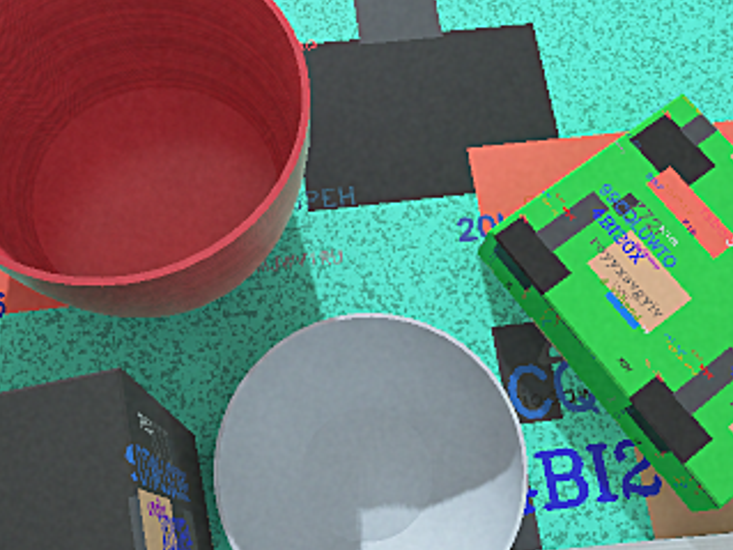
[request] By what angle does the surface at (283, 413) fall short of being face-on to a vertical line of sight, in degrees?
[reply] 37
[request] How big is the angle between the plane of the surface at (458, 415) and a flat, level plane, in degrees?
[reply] 39
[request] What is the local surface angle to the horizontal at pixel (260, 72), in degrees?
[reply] 80
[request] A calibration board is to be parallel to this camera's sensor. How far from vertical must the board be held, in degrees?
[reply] 71
